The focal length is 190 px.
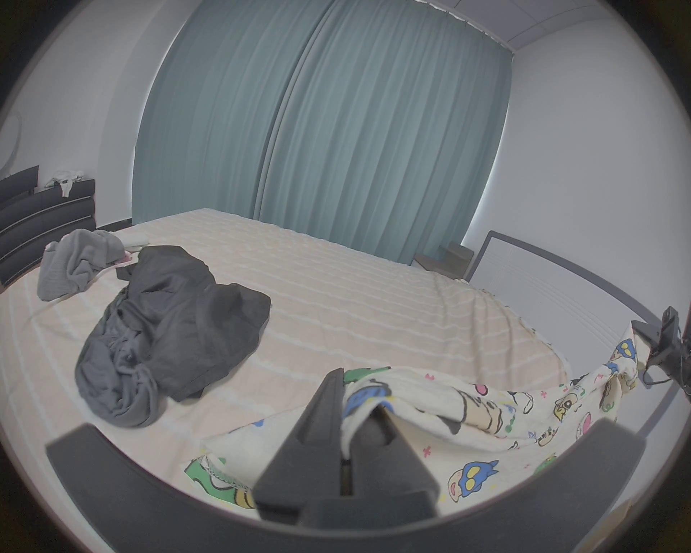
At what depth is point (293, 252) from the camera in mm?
798

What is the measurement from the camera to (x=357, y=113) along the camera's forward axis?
3.547ft

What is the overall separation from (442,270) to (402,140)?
102.9 cm

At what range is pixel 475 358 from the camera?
1.456 ft

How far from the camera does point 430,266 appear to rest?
137.1 centimetres

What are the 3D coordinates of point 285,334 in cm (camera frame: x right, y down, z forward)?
(-12.3, 12.0, 36.8)

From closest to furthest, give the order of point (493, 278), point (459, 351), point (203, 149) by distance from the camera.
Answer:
point (459, 351) → point (493, 278) → point (203, 149)

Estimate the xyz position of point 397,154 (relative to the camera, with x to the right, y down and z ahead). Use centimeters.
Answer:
(38.9, -90.4, 120.6)

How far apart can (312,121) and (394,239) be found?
1116mm

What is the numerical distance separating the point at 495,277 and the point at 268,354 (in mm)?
1332

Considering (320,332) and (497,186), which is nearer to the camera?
(320,332)

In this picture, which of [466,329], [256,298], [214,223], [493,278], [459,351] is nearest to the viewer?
[256,298]

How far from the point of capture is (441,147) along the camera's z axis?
117.3cm

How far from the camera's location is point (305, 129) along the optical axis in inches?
44.24

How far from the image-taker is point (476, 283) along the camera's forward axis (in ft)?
3.84

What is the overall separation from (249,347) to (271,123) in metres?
1.54

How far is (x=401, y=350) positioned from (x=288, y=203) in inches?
52.24

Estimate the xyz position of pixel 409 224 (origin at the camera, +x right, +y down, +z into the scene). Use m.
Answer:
(0.526, -0.423, 1.435)

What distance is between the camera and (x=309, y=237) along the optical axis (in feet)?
3.62

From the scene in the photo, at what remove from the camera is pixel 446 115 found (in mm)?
1051

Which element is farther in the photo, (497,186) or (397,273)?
(497,186)

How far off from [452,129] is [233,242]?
1710 millimetres

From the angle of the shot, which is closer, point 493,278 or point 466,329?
point 466,329
